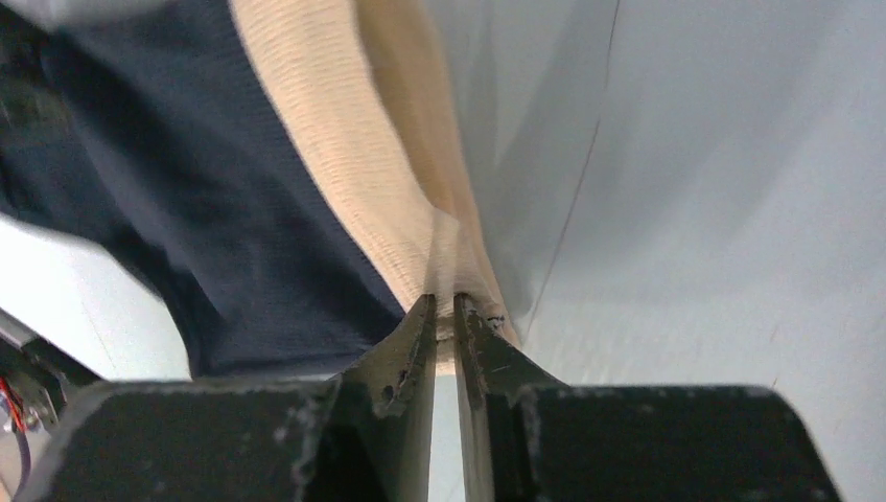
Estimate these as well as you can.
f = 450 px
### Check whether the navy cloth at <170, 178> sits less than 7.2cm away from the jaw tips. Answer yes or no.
no

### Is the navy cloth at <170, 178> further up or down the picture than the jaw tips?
up

